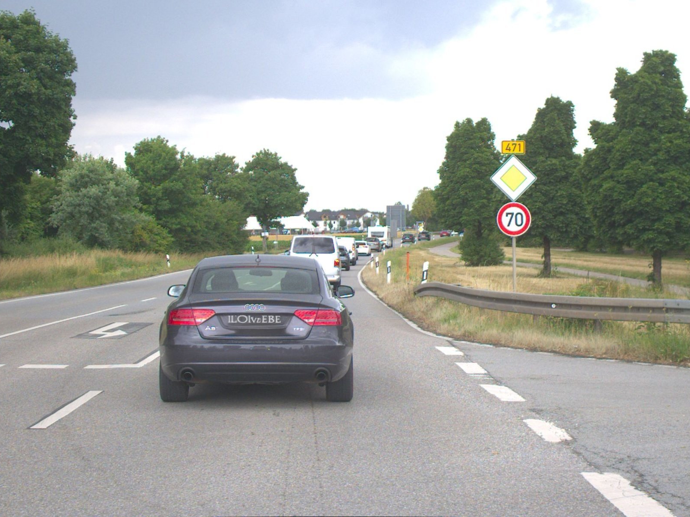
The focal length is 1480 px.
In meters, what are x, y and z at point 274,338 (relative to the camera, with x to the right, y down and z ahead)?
(-0.61, 0.69, 12.83)

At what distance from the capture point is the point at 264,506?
8495 mm

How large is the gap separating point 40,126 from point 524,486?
4385 cm

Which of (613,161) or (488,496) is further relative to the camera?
(613,161)

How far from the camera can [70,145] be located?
2038 inches

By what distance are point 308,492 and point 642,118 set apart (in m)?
56.8

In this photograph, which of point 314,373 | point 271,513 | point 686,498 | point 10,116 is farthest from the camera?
point 10,116

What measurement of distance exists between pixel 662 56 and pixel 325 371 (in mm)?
54699

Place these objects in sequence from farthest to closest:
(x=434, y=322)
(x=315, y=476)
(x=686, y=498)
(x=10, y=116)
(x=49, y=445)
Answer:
(x=10, y=116)
(x=434, y=322)
(x=49, y=445)
(x=315, y=476)
(x=686, y=498)

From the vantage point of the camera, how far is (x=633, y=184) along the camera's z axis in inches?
2468

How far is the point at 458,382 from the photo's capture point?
16.1 meters

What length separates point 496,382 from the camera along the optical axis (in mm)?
16220

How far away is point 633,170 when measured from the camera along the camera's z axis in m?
62.8

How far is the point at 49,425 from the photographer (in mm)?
12092

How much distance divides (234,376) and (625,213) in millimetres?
52930

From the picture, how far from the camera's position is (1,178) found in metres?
54.3

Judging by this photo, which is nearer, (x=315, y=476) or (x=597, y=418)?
(x=315, y=476)

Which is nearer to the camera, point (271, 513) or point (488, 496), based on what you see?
point (271, 513)

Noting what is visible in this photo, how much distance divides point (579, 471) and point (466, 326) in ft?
48.2

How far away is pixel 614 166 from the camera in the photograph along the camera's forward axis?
6432 cm

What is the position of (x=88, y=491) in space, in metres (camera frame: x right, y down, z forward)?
(-1.57, 1.42, 9.02)

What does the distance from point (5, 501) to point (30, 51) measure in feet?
147

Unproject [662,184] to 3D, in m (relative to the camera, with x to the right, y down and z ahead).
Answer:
(13.32, -3.10, 62.20)
